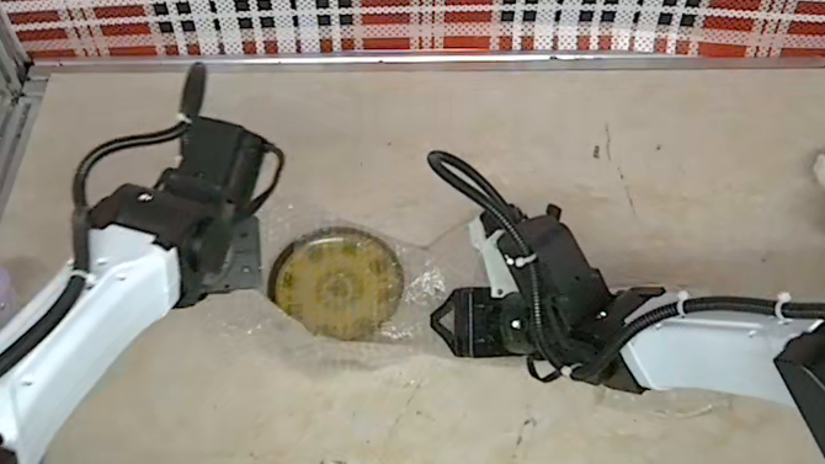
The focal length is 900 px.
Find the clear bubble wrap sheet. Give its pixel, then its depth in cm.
(350, 440), 90.3 cm
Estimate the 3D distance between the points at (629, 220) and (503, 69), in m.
0.321
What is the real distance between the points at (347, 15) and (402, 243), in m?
0.372
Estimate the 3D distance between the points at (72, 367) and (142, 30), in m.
0.820
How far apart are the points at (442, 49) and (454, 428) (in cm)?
57.9
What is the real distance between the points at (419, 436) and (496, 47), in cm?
58.2
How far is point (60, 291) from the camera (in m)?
0.540
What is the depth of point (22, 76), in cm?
125.5
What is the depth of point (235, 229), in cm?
79.6
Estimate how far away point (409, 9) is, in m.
1.245
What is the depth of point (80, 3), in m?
1.206
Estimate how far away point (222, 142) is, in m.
0.684
